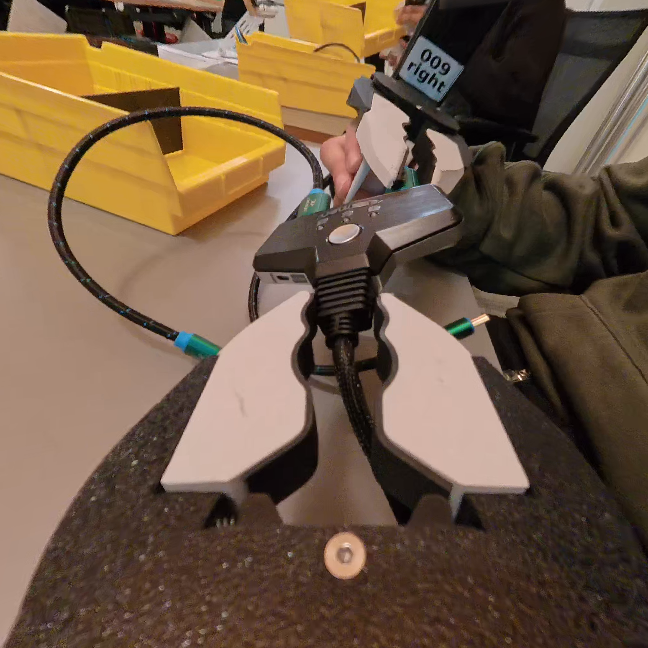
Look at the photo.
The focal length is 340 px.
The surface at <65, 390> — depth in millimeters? 205mm
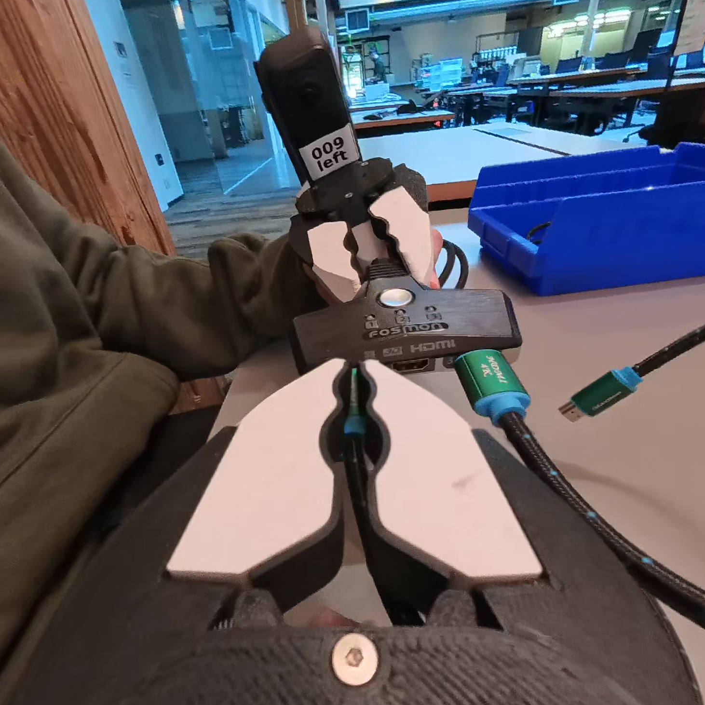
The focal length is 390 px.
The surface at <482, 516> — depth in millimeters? 71mm
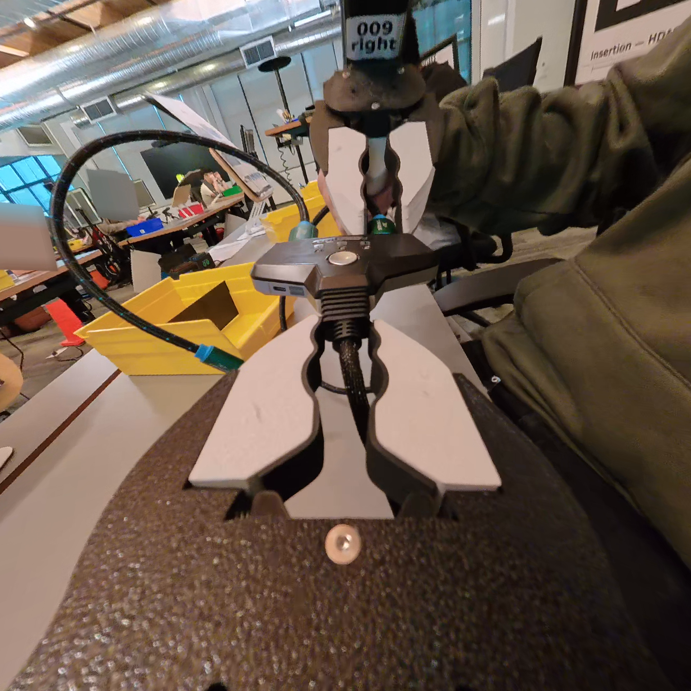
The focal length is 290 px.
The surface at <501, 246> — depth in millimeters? 1245mm
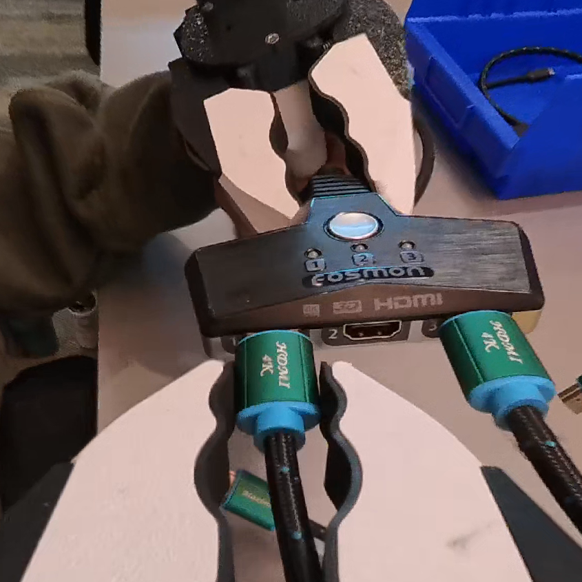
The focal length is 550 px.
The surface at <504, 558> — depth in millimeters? 72mm
